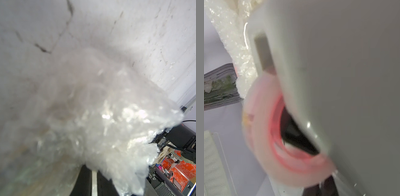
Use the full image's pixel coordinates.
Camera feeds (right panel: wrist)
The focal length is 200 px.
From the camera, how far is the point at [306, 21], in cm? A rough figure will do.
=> 6 centimetres
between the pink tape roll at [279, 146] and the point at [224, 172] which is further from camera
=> the point at [224, 172]
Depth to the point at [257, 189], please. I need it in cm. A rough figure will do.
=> 84 centimetres
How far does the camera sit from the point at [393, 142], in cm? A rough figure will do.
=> 8 centimetres
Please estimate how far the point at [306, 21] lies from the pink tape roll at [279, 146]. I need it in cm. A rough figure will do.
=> 5 centimetres
